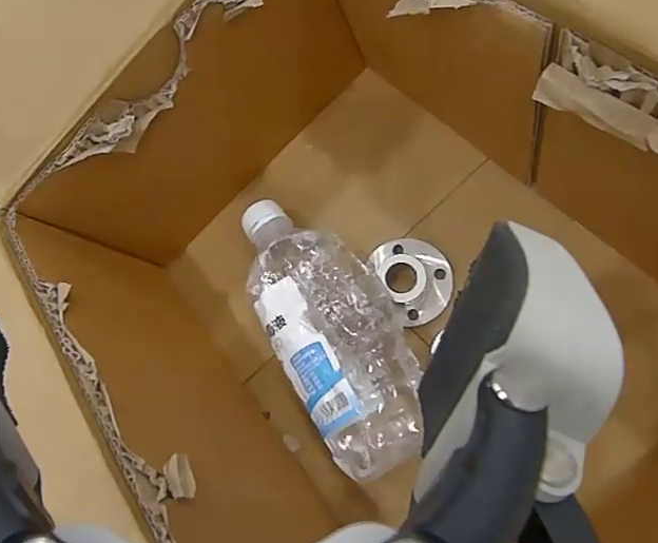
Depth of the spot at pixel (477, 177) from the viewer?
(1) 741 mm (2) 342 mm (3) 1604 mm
2
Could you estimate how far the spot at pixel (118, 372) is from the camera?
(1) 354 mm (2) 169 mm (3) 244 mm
3
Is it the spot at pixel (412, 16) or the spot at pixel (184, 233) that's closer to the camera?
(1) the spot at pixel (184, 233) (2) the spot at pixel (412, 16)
2
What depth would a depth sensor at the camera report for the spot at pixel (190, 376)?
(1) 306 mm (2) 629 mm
1
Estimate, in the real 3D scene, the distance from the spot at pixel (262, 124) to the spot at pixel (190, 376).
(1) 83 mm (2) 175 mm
2
